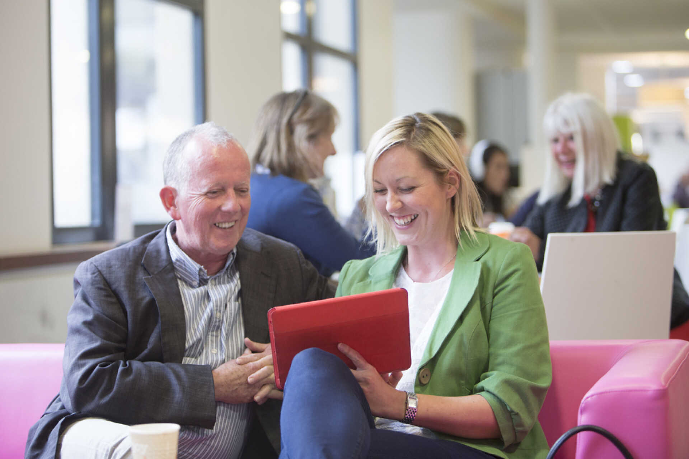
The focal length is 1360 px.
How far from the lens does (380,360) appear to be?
2.97 metres

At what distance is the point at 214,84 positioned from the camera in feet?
29.7

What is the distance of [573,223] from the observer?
5758 mm

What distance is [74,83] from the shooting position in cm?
715

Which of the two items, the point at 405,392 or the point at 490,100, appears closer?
the point at 405,392

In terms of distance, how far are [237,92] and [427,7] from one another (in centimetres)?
1039

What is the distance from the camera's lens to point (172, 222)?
3756 millimetres

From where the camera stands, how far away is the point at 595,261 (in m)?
4.24

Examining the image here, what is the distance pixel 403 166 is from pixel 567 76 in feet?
79.5

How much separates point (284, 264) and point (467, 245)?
67 centimetres

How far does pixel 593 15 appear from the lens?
22.0m

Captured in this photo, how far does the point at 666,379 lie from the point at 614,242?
4.70ft

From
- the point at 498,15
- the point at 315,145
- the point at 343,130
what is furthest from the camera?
the point at 498,15

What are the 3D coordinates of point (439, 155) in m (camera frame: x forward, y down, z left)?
(3.33, -0.18, -0.23)

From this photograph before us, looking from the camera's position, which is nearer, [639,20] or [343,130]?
[343,130]

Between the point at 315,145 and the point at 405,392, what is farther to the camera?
the point at 315,145

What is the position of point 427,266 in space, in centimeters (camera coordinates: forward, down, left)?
(349, 10, -21)

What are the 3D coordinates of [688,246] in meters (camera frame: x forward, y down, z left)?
(6.34, 0.08, -1.60)

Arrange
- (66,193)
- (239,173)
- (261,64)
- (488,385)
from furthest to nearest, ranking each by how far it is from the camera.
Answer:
(261,64) > (66,193) > (239,173) > (488,385)

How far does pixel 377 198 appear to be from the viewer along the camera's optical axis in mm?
3434

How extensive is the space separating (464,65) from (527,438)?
17326mm

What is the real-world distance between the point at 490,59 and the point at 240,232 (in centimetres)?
2262

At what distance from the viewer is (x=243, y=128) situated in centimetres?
948
